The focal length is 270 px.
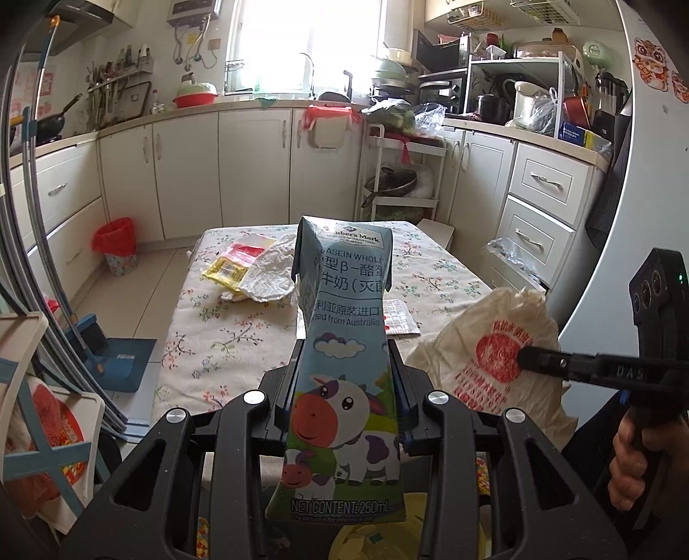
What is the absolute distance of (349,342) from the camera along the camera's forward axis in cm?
8.1

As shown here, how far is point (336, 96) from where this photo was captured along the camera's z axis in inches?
49.54

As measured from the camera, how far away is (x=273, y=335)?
299 millimetres

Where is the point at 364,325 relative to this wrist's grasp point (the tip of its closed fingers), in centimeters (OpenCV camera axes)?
(0.7, -2.0, -4.7)

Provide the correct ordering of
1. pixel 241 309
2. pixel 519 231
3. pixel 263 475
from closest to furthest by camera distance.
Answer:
pixel 263 475
pixel 241 309
pixel 519 231

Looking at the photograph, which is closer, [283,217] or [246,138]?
[246,138]

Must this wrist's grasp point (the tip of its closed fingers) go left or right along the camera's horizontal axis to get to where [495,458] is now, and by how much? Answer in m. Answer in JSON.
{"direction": "right", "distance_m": 0.043}

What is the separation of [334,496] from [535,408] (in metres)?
0.184

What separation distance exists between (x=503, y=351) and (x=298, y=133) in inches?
51.56

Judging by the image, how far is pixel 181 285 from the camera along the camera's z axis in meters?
1.052

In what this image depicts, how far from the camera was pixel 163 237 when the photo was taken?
1.238 m

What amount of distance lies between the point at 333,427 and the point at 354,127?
140.8cm

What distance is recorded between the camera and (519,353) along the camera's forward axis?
0.160 meters

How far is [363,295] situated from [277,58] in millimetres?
1983

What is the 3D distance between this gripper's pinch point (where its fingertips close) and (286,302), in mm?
238

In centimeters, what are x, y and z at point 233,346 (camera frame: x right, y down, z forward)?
(-12.3, 7.4, 27.5)

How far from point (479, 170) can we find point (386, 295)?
36.86 inches

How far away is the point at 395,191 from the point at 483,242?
1.551 ft

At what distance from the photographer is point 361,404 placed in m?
0.070

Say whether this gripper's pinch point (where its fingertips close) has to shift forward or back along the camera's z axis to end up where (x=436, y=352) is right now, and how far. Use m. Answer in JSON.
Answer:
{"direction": "forward", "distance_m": 0.065}

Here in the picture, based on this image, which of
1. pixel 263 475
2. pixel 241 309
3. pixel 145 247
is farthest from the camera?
pixel 145 247

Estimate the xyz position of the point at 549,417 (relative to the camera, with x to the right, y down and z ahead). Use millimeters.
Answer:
(164, 108, 141)

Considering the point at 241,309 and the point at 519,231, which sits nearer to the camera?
the point at 241,309

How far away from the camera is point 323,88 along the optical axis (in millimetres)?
1444

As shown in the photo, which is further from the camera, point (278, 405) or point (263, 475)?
point (263, 475)

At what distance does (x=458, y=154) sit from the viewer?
3.540 feet

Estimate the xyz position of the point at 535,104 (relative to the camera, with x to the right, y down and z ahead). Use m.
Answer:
(0.834, -0.764, 0.725)
